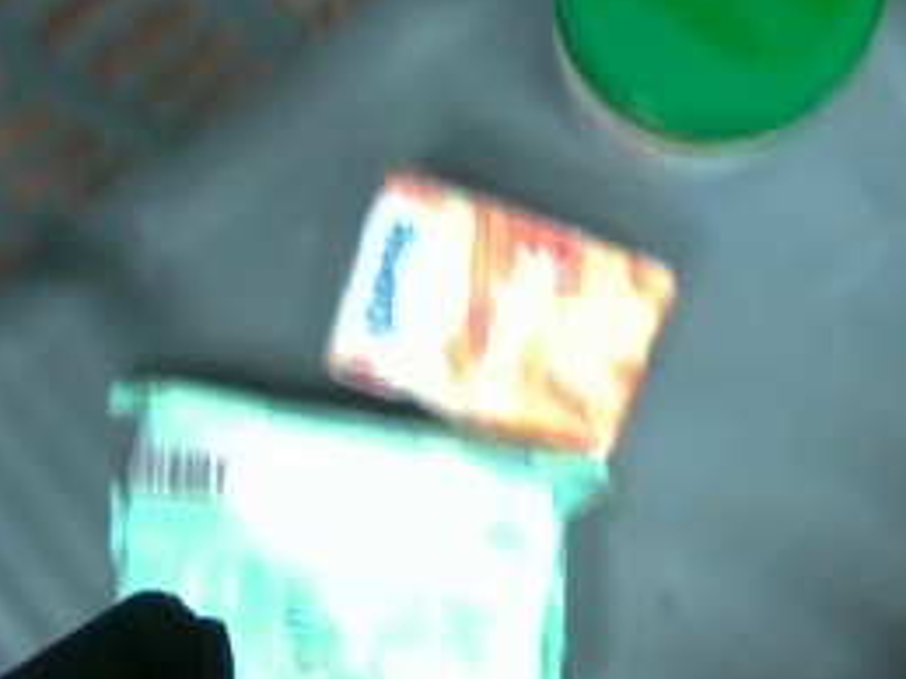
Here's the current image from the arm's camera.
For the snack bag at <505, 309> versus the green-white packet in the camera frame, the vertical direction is up.
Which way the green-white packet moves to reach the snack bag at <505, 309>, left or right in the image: right.
